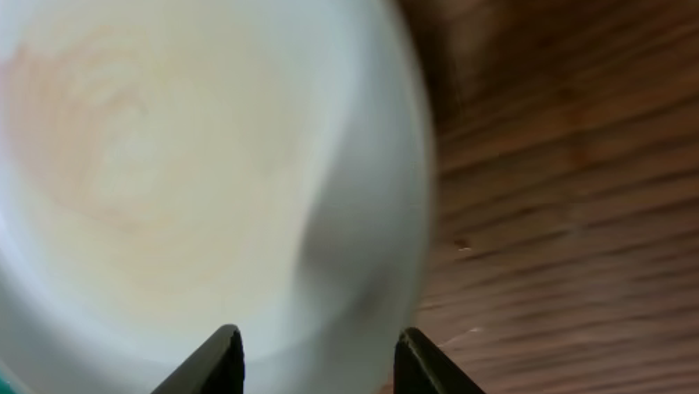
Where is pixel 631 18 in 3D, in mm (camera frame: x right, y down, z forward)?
(62, -39, 103)

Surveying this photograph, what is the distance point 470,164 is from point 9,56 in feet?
0.490

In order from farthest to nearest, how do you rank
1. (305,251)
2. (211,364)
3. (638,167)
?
(305,251)
(638,167)
(211,364)

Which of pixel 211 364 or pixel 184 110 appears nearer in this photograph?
pixel 211 364

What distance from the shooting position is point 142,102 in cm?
13.3

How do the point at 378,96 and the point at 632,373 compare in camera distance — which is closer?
the point at 378,96

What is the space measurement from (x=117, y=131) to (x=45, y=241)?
0.061m

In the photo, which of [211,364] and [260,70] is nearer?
[211,364]

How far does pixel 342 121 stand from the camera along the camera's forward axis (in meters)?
0.125

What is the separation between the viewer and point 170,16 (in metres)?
0.122

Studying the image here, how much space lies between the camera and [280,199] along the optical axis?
136 millimetres

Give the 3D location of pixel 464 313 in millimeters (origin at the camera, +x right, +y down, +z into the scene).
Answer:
(36, 37, 147)

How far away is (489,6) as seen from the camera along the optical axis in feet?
0.351

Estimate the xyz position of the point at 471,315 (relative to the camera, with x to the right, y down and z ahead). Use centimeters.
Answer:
(3.8, 3.7, 14.6)

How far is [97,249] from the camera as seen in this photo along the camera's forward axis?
6.25 inches

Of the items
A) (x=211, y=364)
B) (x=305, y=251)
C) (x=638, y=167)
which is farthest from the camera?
(x=305, y=251)

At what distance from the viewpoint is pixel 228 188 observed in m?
0.138

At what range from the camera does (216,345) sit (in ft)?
0.266

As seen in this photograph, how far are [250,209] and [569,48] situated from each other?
3.78 inches

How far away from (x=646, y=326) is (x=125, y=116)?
0.546ft

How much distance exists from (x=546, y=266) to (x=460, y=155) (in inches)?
1.62

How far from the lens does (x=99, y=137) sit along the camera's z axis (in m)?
0.141
